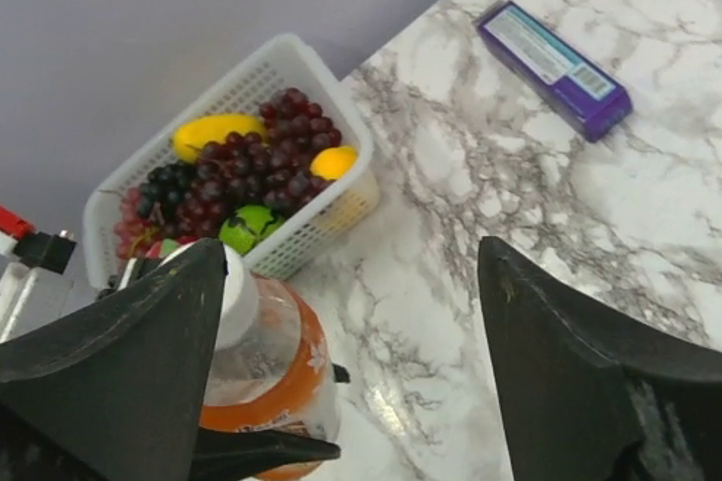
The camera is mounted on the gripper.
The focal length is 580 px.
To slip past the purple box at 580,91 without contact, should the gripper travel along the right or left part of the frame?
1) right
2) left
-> 2
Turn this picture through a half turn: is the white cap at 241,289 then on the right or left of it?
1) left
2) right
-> 2
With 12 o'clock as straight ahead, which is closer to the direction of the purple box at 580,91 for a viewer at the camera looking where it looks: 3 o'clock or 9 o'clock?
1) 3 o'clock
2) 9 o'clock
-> 1
